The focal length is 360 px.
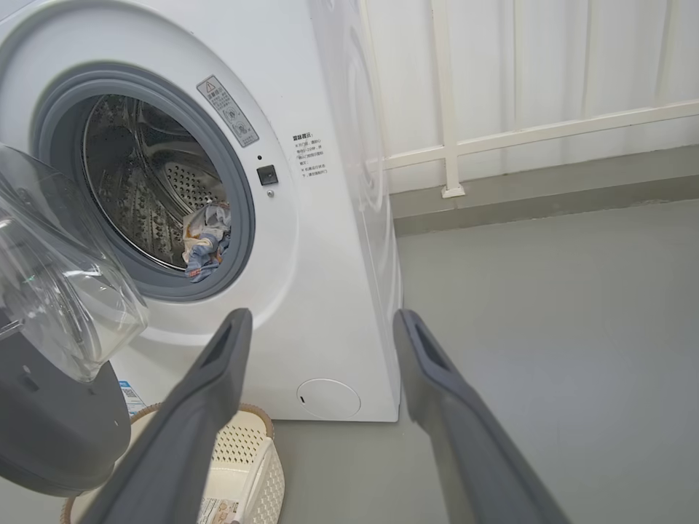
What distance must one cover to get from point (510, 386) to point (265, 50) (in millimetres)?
603

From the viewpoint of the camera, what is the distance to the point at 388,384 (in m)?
0.510

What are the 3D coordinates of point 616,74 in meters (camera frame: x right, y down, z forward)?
(0.721, -0.508, 1.008)

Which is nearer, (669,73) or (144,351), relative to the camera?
(144,351)

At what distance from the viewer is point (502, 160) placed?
47.18 inches

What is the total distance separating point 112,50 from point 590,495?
74.7 cm

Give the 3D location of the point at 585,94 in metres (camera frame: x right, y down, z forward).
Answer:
(0.656, -0.467, 1.041)

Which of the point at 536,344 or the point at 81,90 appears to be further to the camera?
the point at 536,344

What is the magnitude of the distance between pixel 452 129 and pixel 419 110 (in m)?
0.112

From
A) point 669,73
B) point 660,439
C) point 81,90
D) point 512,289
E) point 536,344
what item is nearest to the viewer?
point 81,90

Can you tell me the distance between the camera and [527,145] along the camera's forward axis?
46.16 inches

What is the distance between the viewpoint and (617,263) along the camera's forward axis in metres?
0.857

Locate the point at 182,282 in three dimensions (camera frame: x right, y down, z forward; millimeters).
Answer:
(-269, 33, 549)

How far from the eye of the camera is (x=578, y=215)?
1.112 m

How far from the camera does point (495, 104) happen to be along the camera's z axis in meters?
1.075

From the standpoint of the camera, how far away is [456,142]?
3.667ft

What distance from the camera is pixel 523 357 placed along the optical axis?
0.661 m

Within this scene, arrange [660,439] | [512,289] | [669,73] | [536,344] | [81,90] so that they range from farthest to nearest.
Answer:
[669,73]
[512,289]
[536,344]
[660,439]
[81,90]

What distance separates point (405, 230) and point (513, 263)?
329 mm

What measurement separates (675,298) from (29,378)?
0.970 meters

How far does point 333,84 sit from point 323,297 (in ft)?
0.800

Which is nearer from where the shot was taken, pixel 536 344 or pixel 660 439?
pixel 660 439

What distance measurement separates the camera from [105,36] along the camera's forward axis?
13.27 inches
